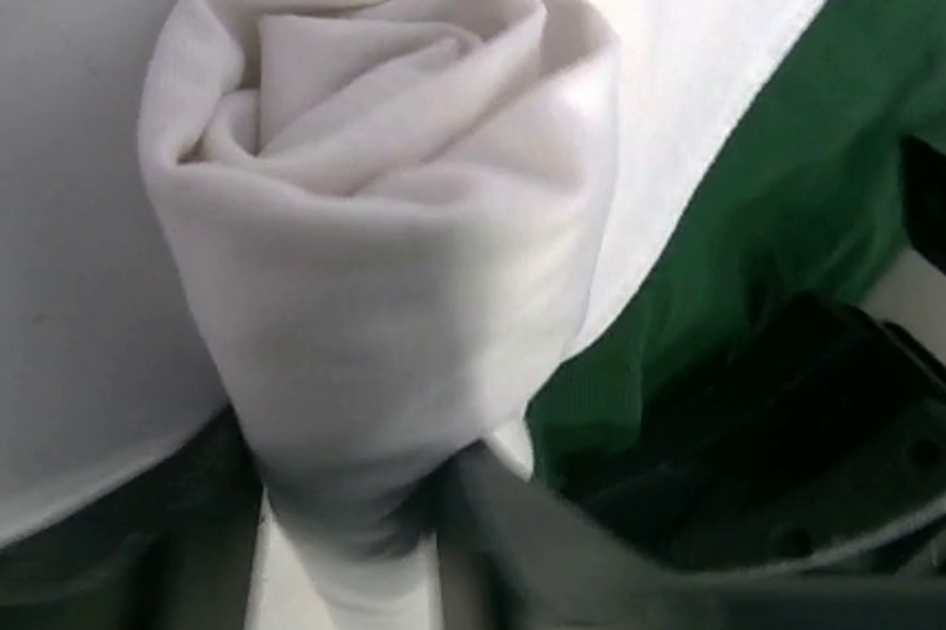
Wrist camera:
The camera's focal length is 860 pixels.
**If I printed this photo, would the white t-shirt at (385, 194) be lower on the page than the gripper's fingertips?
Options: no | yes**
no

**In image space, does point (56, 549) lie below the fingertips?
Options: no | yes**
yes

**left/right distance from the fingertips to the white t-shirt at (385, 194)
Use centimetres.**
right: 0.6 cm

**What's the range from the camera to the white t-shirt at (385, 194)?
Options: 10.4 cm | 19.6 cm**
10.4 cm

